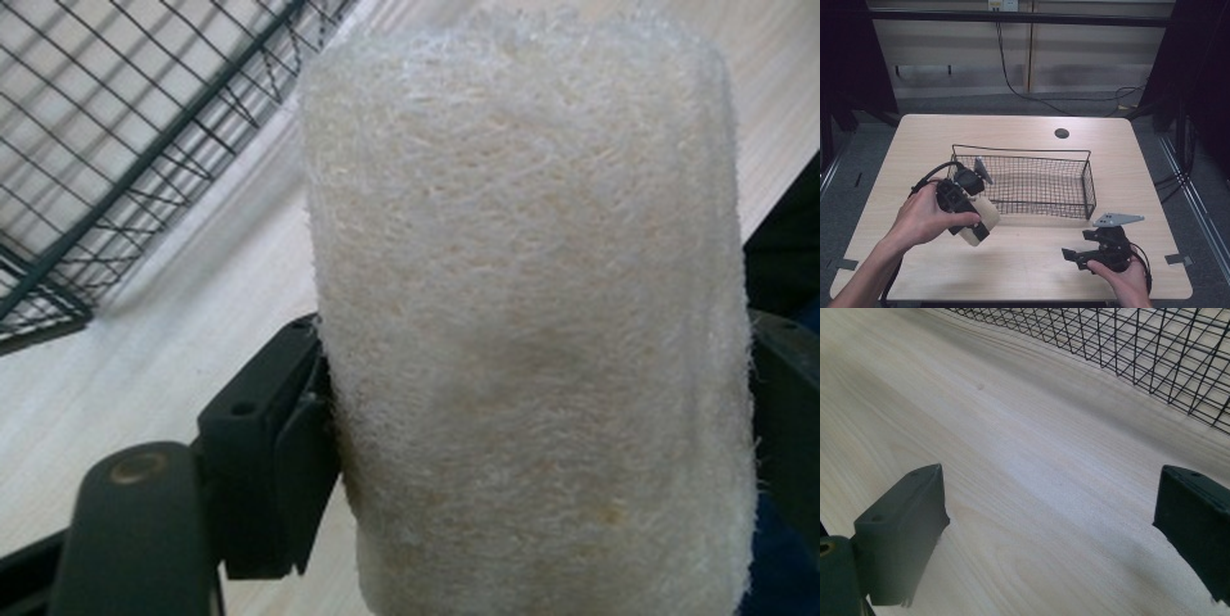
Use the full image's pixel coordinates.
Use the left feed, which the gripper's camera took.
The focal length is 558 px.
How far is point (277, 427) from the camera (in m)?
0.07
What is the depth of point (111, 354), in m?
0.22
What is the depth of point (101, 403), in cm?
22.2
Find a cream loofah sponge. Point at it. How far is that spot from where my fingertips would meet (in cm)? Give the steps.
Where the fingertips would meet: at (532, 344), depth ~ 11.4 cm
Cream loofah sponge: at (532, 309), depth ~ 6.4 cm
Forward = object depth - fingertip depth = 6.4 - 11.4 = -5.0 cm
Right of the fingertips ~ -0.4 cm
Down from the fingertips ~ -0.7 cm
Total distance = sqrt(forward**2 + right**2 + down**2) = sqrt((-5.0)**2 + (-0.4)**2 + (-0.7)**2) = 5.1 cm
